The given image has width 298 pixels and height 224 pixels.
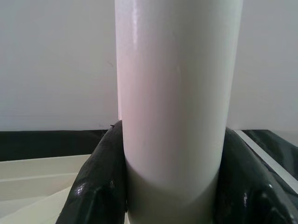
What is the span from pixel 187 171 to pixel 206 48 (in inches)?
1.49

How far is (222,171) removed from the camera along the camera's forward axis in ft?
0.212

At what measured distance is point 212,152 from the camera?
6.1 cm

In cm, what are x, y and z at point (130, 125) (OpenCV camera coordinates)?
(-0.6, 0.5, 6.2)

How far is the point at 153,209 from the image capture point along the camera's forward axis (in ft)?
0.211

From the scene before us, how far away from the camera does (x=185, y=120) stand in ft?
0.183

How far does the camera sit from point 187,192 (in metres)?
0.061

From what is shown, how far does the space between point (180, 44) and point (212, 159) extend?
0.123 ft

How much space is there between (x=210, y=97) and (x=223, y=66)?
0.010 m

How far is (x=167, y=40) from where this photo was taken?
0.053 metres

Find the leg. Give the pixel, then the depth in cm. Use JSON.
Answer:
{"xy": [177, 102], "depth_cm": 5.5}

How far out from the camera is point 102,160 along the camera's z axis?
0.197 ft

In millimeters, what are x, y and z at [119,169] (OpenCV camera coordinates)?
(-10, 19, 61)

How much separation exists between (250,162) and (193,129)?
2.1 cm

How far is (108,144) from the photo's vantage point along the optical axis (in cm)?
6.7
